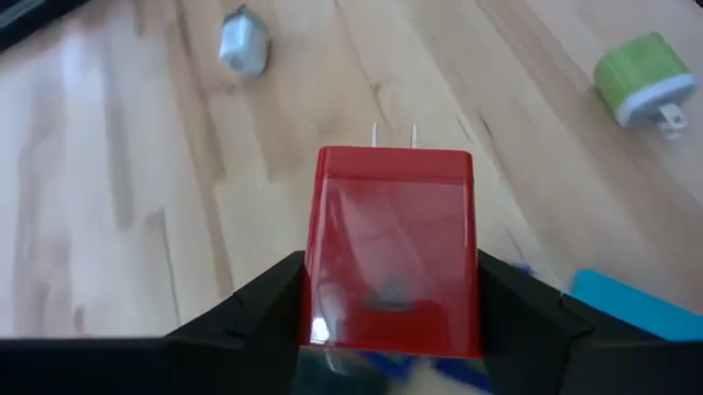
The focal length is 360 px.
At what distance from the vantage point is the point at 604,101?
19.8 cm

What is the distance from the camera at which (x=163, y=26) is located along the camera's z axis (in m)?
0.33

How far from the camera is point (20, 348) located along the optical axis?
0.04m

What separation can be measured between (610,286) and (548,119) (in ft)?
0.32

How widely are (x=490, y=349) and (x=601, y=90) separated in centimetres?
17.8

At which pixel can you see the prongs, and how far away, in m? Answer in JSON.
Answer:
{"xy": [374, 137], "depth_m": 0.225}

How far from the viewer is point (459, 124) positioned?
8.59 inches

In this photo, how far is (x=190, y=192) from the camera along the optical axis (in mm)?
261

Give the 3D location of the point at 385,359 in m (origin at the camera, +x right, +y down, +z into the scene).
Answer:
(0.015, 0.079, 0.177)

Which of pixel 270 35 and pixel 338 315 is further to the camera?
pixel 270 35

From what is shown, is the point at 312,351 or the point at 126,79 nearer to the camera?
the point at 312,351

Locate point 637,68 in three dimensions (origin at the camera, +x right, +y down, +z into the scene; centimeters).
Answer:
(13.8, -6.5, 17.2)

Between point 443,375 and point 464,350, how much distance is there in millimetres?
115

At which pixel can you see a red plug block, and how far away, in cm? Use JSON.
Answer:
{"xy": [391, 237], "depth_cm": 9.1}

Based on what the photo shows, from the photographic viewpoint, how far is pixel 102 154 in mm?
300

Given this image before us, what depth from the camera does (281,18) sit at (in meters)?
0.29

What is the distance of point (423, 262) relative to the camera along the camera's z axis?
0.09m

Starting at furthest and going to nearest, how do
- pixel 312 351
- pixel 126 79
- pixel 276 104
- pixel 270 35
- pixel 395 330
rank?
pixel 126 79, pixel 270 35, pixel 276 104, pixel 312 351, pixel 395 330

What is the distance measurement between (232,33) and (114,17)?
0.19 m
